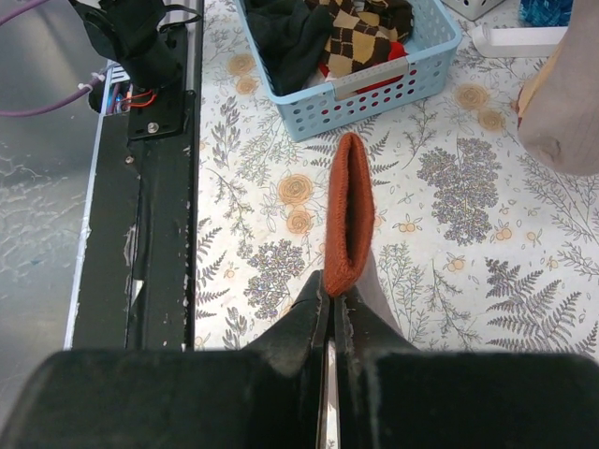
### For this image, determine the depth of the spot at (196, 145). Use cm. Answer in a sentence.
The camera depth at the spot at (196, 145) is 51.9 centimeters.

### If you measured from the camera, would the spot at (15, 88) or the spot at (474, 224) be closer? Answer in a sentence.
Of the spot at (15, 88) and the spot at (474, 224), nearest the camera position is the spot at (474, 224).

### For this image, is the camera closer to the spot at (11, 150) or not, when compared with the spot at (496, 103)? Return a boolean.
False

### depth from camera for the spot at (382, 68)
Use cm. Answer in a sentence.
The camera depth at the spot at (382, 68) is 40.2 centimeters.

